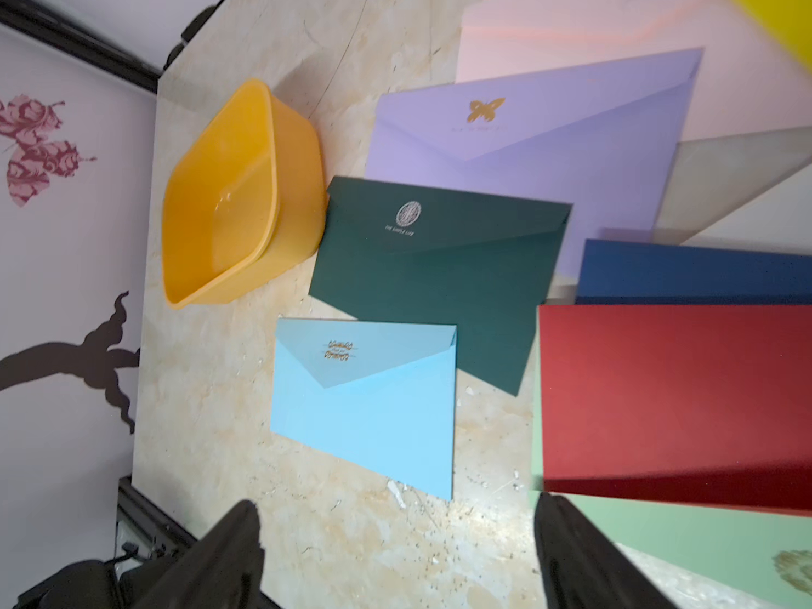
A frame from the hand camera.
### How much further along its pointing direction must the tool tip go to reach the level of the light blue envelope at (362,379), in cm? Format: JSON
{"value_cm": 19.1}

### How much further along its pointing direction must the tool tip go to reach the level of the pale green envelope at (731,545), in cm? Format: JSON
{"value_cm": 3.6}

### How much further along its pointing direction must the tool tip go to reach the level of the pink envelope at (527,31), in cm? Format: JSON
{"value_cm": 22.7}

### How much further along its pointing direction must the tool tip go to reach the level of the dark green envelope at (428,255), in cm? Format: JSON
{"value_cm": 20.3}

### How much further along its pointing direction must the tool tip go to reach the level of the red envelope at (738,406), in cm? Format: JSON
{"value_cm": 5.9}

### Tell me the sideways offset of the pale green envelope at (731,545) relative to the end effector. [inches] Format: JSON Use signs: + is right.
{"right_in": 5.5}

